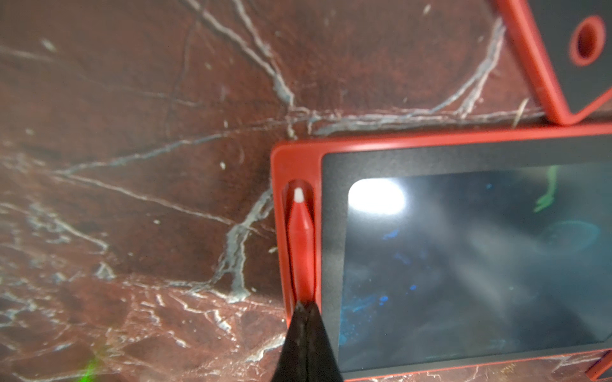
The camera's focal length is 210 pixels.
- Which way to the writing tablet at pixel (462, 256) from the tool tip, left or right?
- right
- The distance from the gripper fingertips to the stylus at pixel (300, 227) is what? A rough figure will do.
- 5 cm
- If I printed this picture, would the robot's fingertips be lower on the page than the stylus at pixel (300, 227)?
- yes
